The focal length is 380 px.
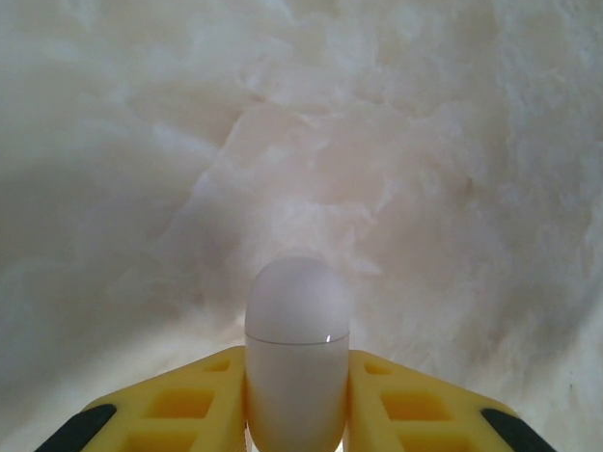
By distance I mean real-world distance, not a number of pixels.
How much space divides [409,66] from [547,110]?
12.6cm

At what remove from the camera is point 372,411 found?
63 millimetres

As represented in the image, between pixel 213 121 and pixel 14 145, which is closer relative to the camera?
pixel 14 145

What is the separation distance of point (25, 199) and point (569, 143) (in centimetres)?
32.3

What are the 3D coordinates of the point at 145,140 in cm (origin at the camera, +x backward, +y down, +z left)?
(-14.0, -3.2, 5.8)

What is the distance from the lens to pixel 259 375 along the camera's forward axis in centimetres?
7.2

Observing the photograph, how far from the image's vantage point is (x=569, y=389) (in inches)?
8.84

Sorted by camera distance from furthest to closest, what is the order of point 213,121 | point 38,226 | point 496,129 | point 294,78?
point 496,129 > point 294,78 > point 213,121 > point 38,226

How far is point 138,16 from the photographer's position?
0.147 meters

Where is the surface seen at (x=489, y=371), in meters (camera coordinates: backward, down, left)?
(-0.198, 0.076, -0.099)

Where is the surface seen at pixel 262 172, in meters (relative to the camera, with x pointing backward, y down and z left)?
(-0.160, -0.022, 0.016)

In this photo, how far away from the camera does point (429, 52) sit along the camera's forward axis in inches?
8.70

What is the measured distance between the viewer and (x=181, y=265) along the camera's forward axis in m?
0.138

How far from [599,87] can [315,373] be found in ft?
1.184

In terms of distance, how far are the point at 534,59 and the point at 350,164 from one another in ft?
0.627

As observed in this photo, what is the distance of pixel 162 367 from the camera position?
12.9cm

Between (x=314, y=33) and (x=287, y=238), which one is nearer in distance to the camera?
(x=287, y=238)

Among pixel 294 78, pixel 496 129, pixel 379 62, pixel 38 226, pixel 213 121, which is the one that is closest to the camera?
pixel 38 226

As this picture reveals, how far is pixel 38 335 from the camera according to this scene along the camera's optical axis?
0.378 feet

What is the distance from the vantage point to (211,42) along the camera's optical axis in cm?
15.9

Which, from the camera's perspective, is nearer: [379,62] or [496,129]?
[379,62]

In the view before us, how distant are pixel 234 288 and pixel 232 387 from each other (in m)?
0.078
